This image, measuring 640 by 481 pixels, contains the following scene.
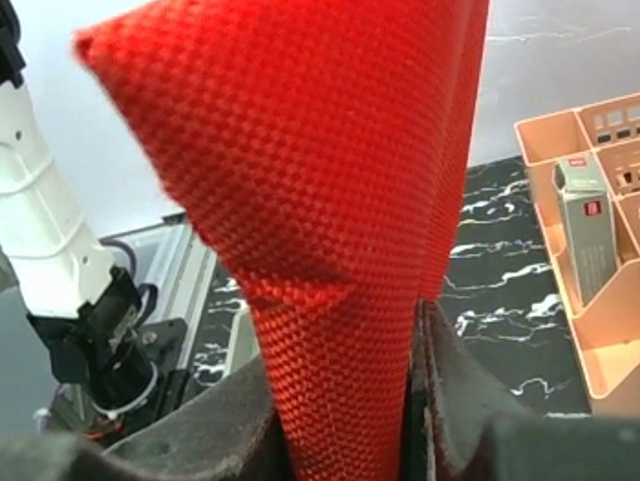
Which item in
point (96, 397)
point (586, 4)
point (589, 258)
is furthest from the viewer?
point (586, 4)

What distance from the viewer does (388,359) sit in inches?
3.28

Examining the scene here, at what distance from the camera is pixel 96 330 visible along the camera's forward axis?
62.7 centimetres

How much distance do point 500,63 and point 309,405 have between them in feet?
2.56

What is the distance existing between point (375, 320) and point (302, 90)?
2.8 centimetres

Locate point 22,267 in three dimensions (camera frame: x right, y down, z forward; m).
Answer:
(-0.231, 0.021, 0.595)

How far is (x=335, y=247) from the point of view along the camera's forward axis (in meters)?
0.07

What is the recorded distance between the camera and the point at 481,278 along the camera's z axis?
0.69 m

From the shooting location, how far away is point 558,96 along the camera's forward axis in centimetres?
81.6

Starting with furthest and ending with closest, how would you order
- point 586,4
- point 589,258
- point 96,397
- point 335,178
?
point 586,4 → point 96,397 → point 589,258 → point 335,178

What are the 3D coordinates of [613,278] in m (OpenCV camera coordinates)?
(0.224, 0.030, 0.529)

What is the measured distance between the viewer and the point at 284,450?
3.68 inches

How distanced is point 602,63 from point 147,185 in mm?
583

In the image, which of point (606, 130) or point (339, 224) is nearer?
point (339, 224)

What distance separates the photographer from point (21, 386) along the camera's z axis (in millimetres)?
815

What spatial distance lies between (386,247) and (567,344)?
56.1cm

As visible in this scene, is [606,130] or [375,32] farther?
[606,130]

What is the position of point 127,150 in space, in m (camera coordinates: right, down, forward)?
(-0.237, -0.112, 0.928)

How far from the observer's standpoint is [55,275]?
59.6 cm

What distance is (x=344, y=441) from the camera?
0.09 metres

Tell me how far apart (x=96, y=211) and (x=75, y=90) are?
176mm

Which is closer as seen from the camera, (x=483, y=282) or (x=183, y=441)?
(x=183, y=441)

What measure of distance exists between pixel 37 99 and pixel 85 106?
0.179 ft
